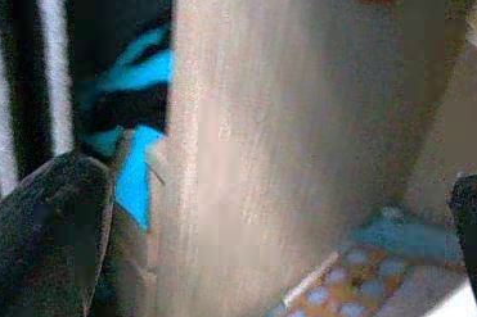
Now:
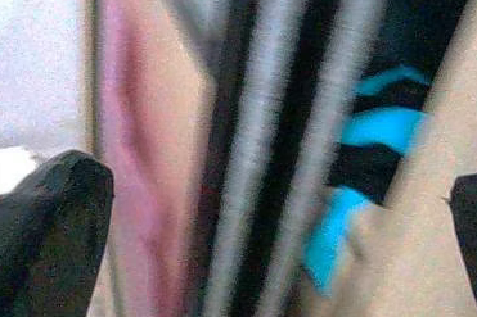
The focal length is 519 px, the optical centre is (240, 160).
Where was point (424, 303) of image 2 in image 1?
[227, 211]
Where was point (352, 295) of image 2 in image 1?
[166, 220]
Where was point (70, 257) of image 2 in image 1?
on the gripper
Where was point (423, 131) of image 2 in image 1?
[175, 57]
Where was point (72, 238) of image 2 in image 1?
on the gripper
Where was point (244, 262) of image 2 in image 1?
hidden
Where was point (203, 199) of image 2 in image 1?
out of view
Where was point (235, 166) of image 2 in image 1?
out of view
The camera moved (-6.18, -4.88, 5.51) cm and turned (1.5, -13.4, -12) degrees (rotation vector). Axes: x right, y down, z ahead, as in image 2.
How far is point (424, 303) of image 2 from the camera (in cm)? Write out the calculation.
Same point in image 1: (227, 211)
Lens distortion: small
With the camera's turn undone = (227, 211) rotated by (-1.5, 13.4, 12) degrees = (337, 235)
Parallax in x = 337 - 424 = -87 px
Pixels from centre = 337 - 240 = 97 px
Depth = (focal length * move right - pixels from centre * move ahead) / parallax = (519 * (-6.18) - 97 * 5.51) / (-87) = (-3207.42 - 534.47) / (-87) = -3741.89 / (-87) = 43.0 cm
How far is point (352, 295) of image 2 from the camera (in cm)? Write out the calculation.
Same point in image 1: (166, 220)
Lens distortion: small
With the camera's turn undone = (166, 220) rotated by (-1.5, 13.4, 12) degrees = (275, 229)
Parallax in x = 275 - 352 = -77 px
Pixels from centre = 275 - 240 = 35 px
Depth = (focal length * move right - pixels from centre * move ahead) / parallax = (519 * (-6.18) - 35 * 5.51) / (-77) = (-3207.42 - 192.85) / (-77) = -3400.27 / (-77) = 44.2 cm
